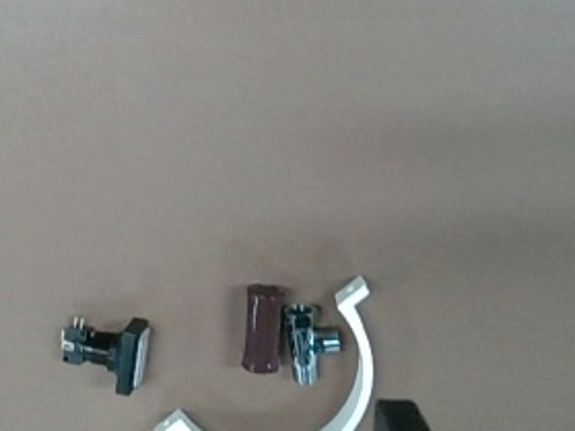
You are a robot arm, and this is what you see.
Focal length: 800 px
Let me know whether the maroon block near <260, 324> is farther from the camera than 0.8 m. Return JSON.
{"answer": false}
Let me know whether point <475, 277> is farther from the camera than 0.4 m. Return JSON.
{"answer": true}
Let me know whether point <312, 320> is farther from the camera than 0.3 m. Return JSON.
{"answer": true}
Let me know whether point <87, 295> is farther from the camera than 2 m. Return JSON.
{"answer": false}
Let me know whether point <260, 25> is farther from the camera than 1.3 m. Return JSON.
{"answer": false}
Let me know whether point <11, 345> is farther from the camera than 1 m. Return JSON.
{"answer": false}
